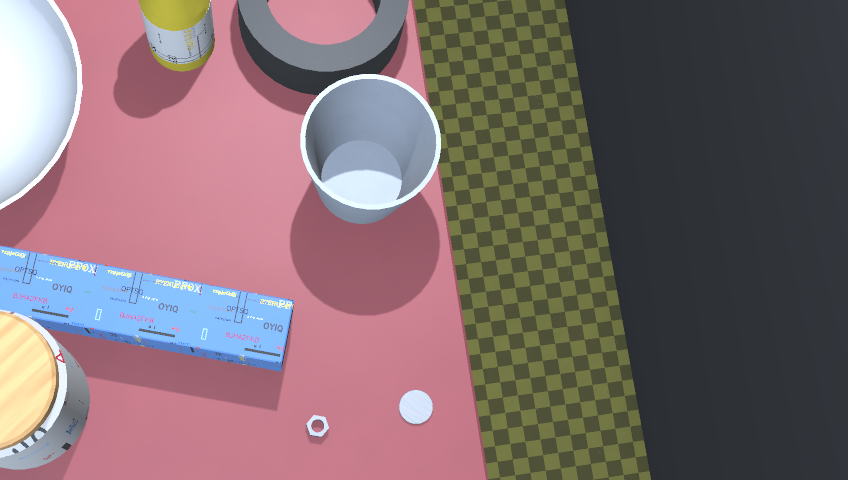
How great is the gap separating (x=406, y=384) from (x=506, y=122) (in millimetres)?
857

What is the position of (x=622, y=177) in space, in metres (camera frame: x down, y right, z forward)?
(-0.073, 0.231, 1.592)

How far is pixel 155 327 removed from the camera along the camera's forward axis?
2.760 ft

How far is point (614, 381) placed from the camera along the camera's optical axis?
1649mm

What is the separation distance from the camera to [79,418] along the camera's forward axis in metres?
0.830

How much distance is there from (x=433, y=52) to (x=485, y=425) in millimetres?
469

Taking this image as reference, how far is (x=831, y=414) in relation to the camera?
1.097m

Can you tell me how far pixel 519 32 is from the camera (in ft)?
5.690

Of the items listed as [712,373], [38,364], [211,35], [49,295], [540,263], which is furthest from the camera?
[540,263]

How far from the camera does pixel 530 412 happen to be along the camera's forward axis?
1.629 meters

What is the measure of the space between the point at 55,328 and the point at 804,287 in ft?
1.974

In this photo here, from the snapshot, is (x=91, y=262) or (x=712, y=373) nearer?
(x=91, y=262)

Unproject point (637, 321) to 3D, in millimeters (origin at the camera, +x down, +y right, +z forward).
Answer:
(96, 251, 1603)

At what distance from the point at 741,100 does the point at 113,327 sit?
621 mm

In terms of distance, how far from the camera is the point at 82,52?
3.007 feet

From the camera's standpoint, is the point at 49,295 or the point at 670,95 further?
the point at 670,95

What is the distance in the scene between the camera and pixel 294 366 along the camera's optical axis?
0.886 metres
